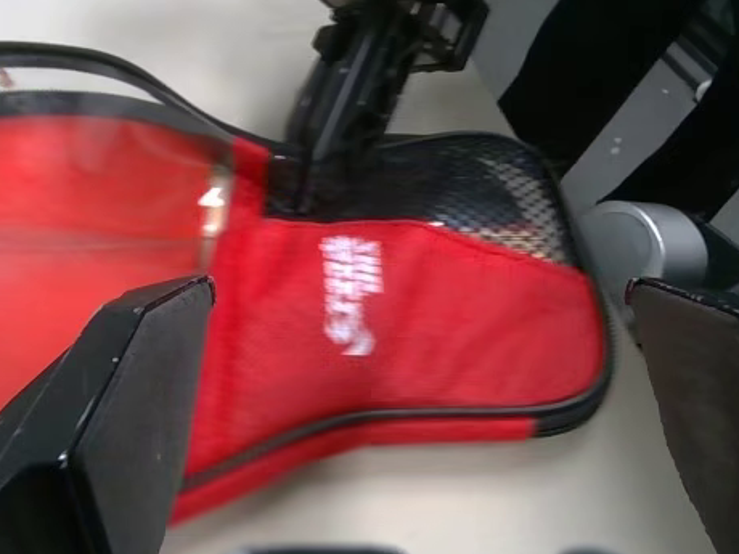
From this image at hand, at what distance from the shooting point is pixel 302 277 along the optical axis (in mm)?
212

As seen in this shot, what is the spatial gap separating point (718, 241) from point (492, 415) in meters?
0.34

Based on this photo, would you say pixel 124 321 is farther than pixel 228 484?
No

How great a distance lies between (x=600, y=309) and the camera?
0.23 m

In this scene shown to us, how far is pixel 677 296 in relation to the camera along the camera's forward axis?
0.09 metres

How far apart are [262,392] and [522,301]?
0.10 metres

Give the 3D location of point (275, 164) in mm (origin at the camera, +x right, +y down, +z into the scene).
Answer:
(-34, -41, 228)

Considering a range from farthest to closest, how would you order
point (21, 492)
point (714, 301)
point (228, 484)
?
point (228, 484), point (714, 301), point (21, 492)

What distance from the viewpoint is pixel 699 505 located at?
8.5 cm

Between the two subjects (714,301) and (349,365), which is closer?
(714,301)

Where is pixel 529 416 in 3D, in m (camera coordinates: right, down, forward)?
(0.050, 0.044, 0.200)

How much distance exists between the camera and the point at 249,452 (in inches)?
6.89

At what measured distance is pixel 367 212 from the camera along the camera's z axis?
236 mm

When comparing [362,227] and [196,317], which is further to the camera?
[362,227]

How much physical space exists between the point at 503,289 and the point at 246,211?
0.10m

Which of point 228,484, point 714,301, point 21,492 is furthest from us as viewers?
point 228,484

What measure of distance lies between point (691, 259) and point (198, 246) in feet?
1.11

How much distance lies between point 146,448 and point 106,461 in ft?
0.03

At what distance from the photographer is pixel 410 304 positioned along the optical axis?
0.21 m

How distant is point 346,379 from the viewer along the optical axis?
7.61 inches

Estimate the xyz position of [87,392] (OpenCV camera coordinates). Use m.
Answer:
(-0.029, 0.012, 0.065)

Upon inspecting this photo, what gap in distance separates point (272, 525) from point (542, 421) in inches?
3.44

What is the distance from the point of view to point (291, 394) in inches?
7.34
